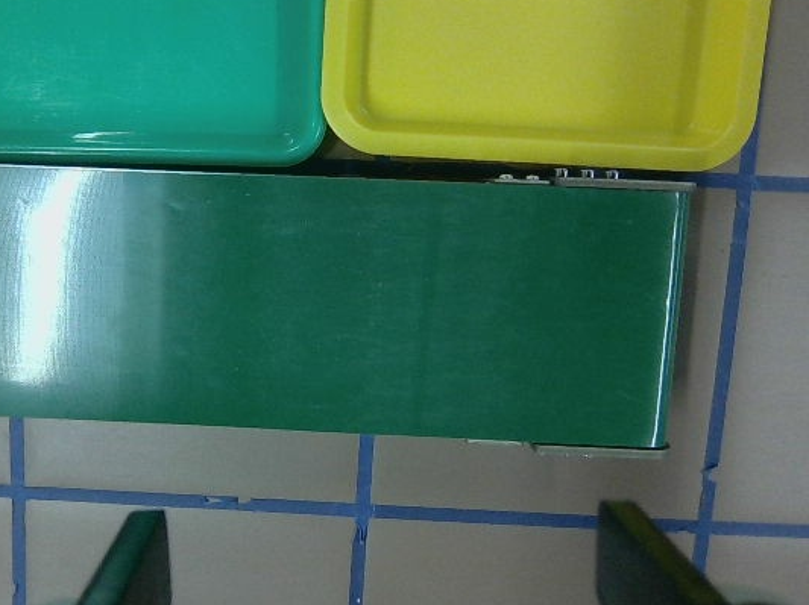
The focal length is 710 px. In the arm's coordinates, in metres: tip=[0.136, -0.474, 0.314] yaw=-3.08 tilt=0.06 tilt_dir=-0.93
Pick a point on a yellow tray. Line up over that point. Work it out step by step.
Yellow tray: at (560, 34)
Going straight down, the gripper lands at: (362, 340)
Gap right in the image ≈ 0.130 m
Gap up in the image ≈ 0.186 m
Image right, in the arm's axes = (cos(yaw), sin(yaw)) = (cos(-3.08), sin(-3.08)) = (-0.998, -0.062)
Image up, in the arm's axes = (-sin(yaw), cos(yaw)) = (0.062, -0.998)
Move = gap right · image right + gap up · image up = 0.130 · (-0.998, -0.062) + 0.186 · (0.062, -0.998) = (-0.118, -0.194) m
Target = tip + move = (0.136, -0.474) + (-0.118, -0.194) = (0.018, -0.668) m
Length of the move = √((-0.118)² + (-0.194)²) = 0.227 m
Lined up to begin with (within 0.02 m)? 0.227 ≥ 0.02, so no
